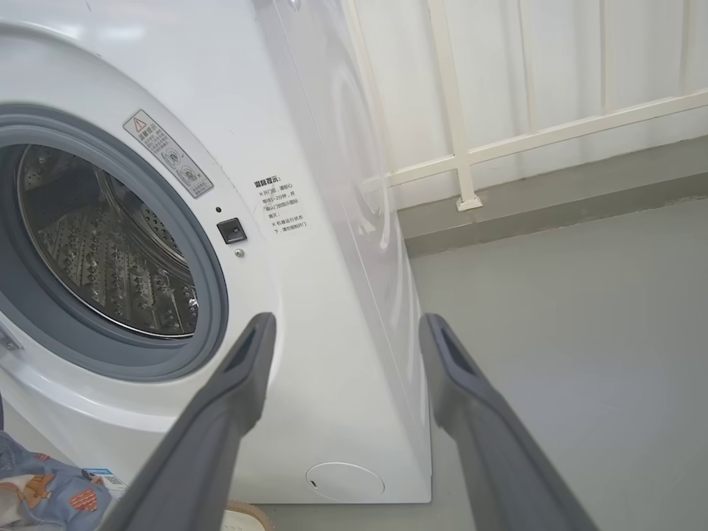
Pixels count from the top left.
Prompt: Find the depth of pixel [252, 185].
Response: around 274 mm

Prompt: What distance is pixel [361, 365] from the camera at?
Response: around 354 mm

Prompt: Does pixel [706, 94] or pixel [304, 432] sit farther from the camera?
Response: pixel [706, 94]

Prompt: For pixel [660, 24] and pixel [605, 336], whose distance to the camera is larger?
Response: pixel [660, 24]

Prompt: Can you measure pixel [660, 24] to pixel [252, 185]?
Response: around 1104 mm

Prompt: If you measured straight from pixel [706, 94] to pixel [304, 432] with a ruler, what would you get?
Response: around 1222 mm

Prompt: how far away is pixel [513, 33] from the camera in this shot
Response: around 896 mm

